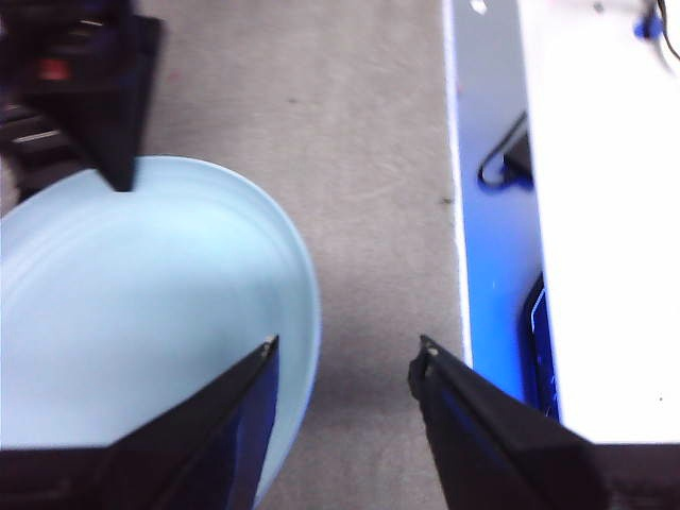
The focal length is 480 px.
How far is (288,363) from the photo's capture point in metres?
0.20

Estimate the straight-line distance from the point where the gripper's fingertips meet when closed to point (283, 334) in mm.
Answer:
81

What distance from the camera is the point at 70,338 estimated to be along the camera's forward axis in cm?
22.7

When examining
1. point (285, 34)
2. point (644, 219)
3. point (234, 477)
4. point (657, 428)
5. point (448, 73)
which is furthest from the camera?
point (285, 34)

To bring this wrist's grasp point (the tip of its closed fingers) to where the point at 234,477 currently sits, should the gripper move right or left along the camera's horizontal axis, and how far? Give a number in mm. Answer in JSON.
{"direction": "left", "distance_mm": 22}

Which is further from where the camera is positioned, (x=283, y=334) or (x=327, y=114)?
(x=327, y=114)

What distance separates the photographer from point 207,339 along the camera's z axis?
224 millimetres

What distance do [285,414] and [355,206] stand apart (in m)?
0.20

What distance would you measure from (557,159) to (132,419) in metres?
0.29

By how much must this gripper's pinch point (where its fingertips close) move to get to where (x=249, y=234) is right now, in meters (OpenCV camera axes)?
(-0.046, -0.037, 0.092)

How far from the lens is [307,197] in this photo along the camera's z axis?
0.37 metres

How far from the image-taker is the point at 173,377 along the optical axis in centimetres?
22.1

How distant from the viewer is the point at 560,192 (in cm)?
32.1

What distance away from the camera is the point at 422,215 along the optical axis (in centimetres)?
34.1

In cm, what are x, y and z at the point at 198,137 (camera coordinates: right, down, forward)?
(-13.0, -10.3, 42.0)

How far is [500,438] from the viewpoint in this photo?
80 millimetres

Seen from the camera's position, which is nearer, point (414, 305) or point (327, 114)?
point (414, 305)

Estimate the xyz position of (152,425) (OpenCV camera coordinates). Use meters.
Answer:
(-0.035, 0.030, 0.086)

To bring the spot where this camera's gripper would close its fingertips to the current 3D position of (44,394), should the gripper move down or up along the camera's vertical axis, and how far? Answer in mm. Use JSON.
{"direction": "down", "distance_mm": 35}

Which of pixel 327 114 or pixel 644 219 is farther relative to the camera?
pixel 327 114

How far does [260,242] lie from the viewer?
22.2 centimetres

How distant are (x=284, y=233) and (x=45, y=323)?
0.12 meters

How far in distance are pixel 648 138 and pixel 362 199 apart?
0.20 meters

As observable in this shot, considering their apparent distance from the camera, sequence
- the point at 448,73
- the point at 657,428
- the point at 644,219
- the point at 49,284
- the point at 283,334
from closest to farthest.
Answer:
the point at 283,334 < the point at 49,284 < the point at 657,428 < the point at 644,219 < the point at 448,73

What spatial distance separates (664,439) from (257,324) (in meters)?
0.24

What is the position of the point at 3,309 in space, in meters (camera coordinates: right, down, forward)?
(-0.158, 0.025, 0.222)

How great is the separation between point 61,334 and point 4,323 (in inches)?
0.96
